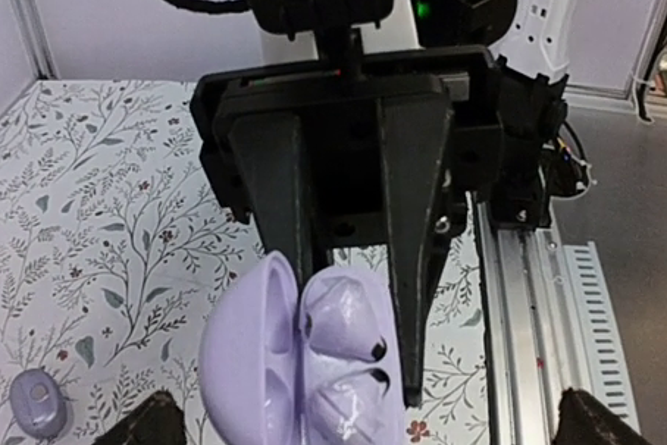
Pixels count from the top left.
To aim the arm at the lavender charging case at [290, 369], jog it 1.6cm left and 1.0cm up.
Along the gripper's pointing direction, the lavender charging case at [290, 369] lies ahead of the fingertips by 0.6cm.
